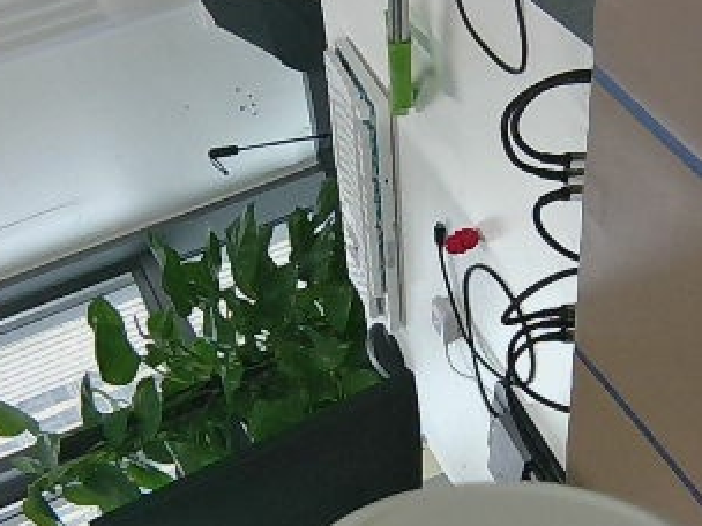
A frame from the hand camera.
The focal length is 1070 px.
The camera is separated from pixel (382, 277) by 1.432 m.
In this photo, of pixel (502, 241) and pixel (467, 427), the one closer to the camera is pixel (502, 241).
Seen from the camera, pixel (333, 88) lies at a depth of 1.298 m.
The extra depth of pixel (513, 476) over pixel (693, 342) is 0.581 m.
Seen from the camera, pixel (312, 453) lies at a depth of 0.988 m.
